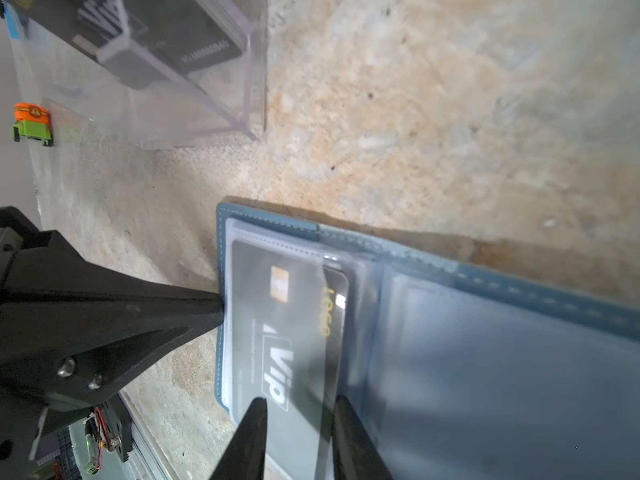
**Question:** i need the depth for the point at <125, 317>
(A) 0.050 metres
(B) 0.383 metres
(C) 0.194 metres
(D) 0.098 metres
**Answer:** (D) 0.098 metres

**Question:** How far is the point at <54, 336> from me, looking through this camera?
(A) 0.084 metres
(B) 0.024 metres
(C) 0.045 metres
**Answer:** (A) 0.084 metres

**Question:** Estimate depth: the point at <5, 273>.
(A) 0.024 metres
(B) 0.176 metres
(C) 0.091 metres
(D) 0.047 metres
**Answer:** (C) 0.091 metres

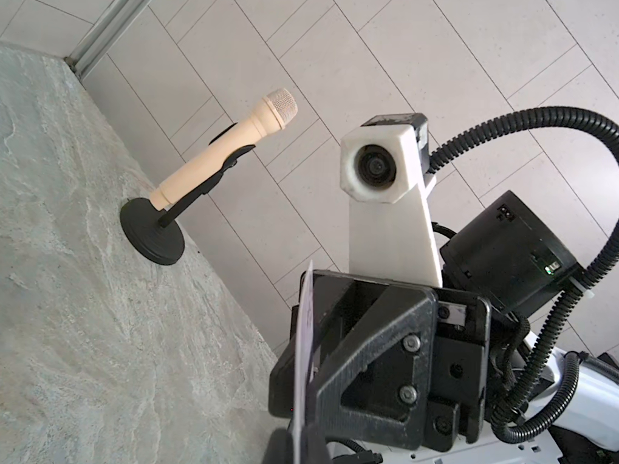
**Question:** i need the depth for the point at <174, 300>
(A) 0.596 metres
(B) 0.404 metres
(C) 1.297 metres
(D) 0.879 metres
**Answer:** (A) 0.596 metres

**Question:** How far is the point at <586, 61> from me, looking through this camera?
(A) 0.315 metres
(B) 0.634 metres
**Answer:** (B) 0.634 metres

**Question:** Estimate depth: the point at <290, 22>.
(A) 0.700 metres
(B) 0.101 metres
(C) 0.367 metres
(D) 0.193 metres
**Answer:** (A) 0.700 metres

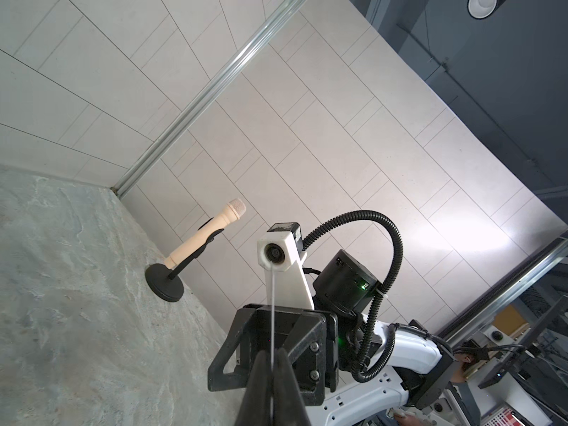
**Question:** i need the depth for the point at <252, 399>
(A) 0.137 metres
(B) 0.065 metres
(C) 0.290 metres
(D) 0.031 metres
**Answer:** (B) 0.065 metres

**Question:** How far is the point at <495, 308> from me, looking through this camera?
(A) 0.377 metres
(B) 0.687 metres
**Answer:** (B) 0.687 metres

**Question:** Estimate depth: the point at <249, 332>.
(A) 0.218 metres
(B) 0.122 metres
**Answer:** (A) 0.218 metres

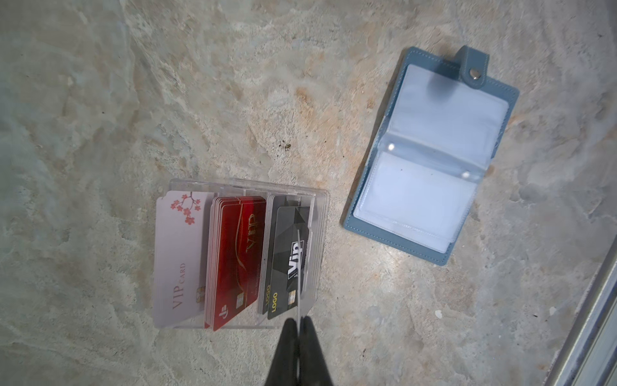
**Question:** i need the depth for the point at <229, 183>
(A) 0.350 metres
(B) 0.125 metres
(C) 0.209 metres
**Answer:** (C) 0.209 metres

**Question:** How far is the point at <148, 159> from me, looking through this camera?
(A) 0.208 metres
(B) 0.316 metres
**Answer:** (A) 0.208 metres

**Question:** Estimate depth: the point at <333, 315>.
(A) 0.347 metres
(B) 0.221 metres
**Answer:** (B) 0.221 metres

